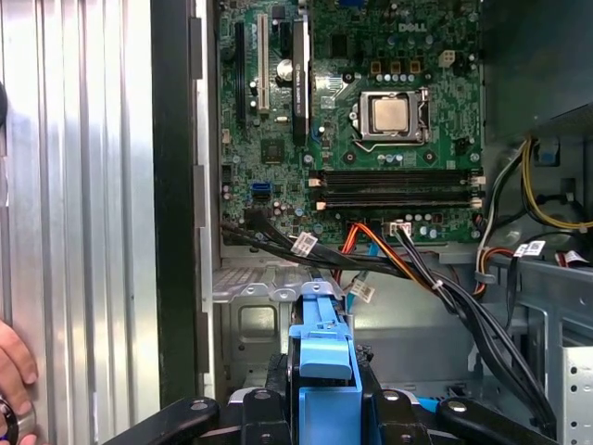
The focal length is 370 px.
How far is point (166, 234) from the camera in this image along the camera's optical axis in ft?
0.598

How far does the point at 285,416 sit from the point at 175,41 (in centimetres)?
17.5

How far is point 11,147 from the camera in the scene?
1.154 ft

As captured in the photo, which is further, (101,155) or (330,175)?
(101,155)

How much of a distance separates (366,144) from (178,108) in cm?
20.3

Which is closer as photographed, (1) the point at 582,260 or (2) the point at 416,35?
(1) the point at 582,260

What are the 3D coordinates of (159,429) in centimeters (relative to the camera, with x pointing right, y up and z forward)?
(-3.5, -5.1, 9.2)

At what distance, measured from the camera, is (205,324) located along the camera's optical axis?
0.621 feet

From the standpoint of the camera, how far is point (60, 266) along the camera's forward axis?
354 mm

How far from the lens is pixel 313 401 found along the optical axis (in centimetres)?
11.6

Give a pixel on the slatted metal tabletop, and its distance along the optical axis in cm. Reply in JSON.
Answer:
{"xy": [84, 184], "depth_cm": 35.4}

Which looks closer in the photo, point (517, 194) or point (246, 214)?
point (246, 214)

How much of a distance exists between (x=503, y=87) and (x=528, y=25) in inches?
2.00

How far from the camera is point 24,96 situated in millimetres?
351

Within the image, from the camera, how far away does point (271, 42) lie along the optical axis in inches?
13.14

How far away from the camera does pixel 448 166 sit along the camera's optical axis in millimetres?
343

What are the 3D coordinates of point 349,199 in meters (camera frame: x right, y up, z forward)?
(0.048, 0.024, 0.330)

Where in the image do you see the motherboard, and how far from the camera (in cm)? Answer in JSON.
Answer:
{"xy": [372, 120], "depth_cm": 33.8}

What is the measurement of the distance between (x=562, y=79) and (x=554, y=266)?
13.0cm
